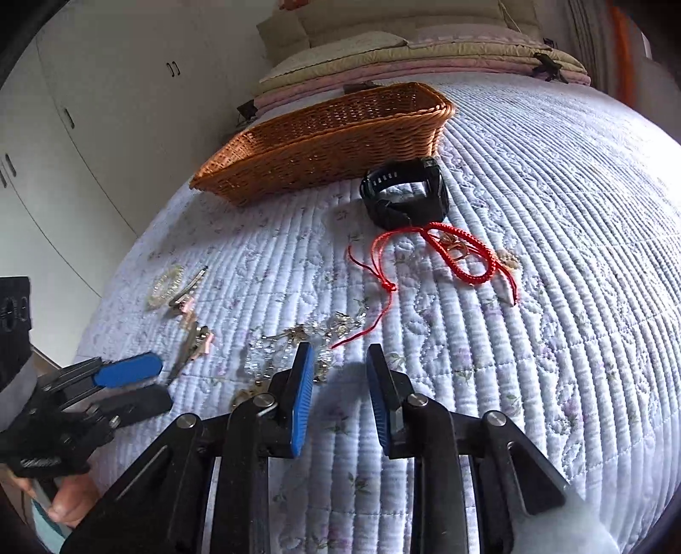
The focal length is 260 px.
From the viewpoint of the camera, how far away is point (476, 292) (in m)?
0.13

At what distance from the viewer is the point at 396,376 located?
0.10 meters

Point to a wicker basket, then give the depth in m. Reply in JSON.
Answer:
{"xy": [332, 141], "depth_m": 0.194}

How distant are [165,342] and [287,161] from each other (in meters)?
0.20

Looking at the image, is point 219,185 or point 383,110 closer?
point 219,185

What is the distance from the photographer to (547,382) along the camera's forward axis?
0.09 metres

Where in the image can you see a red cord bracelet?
(446, 254)

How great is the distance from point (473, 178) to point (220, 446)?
10.10 inches

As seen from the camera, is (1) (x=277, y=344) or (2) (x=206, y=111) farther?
(2) (x=206, y=111)

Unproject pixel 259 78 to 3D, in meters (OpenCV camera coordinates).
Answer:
(-0.586, -1.508, 1.422)

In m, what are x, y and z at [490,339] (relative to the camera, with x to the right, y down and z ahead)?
(0.074, 0.027, 0.112)

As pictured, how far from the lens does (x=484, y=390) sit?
3.87 inches

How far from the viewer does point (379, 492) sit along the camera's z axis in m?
0.08

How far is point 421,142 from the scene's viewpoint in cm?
19.8

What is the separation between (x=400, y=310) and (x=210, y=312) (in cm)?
14.3

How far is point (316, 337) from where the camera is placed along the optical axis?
148 mm

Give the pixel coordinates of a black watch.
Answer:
(407,198)

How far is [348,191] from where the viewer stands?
0.768ft

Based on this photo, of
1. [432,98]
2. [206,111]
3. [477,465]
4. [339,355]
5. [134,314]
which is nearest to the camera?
[477,465]
